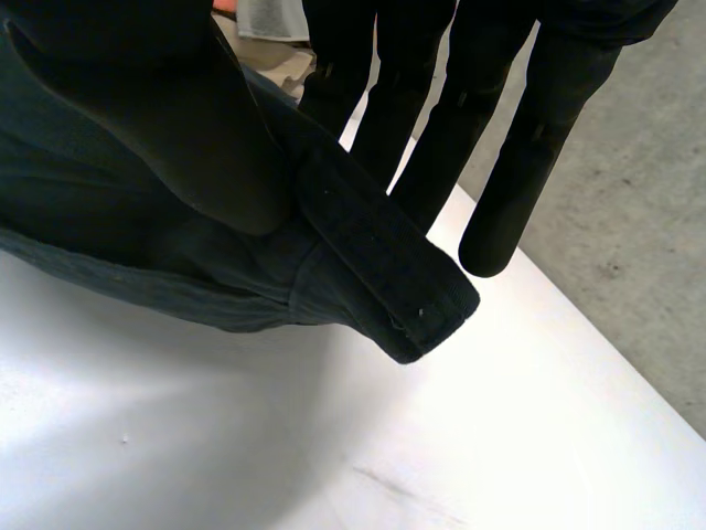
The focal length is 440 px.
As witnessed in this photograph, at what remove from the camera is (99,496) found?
16.9 cm

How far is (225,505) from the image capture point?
0.622ft

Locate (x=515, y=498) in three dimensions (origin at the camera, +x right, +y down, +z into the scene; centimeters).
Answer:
(11.3, 16.1, 29.3)

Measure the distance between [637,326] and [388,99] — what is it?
1.972 feet

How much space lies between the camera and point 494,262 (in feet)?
0.466

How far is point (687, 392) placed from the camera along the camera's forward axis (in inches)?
22.21

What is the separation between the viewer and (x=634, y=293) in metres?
0.590

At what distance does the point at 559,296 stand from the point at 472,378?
1.120 feet

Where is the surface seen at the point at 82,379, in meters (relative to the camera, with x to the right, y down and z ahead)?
(-0.120, 0.053, 0.193)

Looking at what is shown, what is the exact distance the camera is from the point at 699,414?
0.558 m

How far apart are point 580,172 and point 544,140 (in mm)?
562

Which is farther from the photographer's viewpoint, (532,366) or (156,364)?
(532,366)

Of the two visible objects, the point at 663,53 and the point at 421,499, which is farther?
the point at 663,53

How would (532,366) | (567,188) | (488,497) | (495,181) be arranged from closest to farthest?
(495,181), (488,497), (532,366), (567,188)

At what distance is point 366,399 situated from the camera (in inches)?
10.87

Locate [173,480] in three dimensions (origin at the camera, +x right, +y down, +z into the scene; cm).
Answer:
(-7.6, 9.4, 18.6)

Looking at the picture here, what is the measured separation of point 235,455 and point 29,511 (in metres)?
0.081

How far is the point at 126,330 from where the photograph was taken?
22.0 cm

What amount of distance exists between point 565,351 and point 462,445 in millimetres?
268

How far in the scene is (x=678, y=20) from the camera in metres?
0.531

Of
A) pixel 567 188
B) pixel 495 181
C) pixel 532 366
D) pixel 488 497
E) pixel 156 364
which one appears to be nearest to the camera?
pixel 495 181

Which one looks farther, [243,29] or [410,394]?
[243,29]

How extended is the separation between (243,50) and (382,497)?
0.474 meters
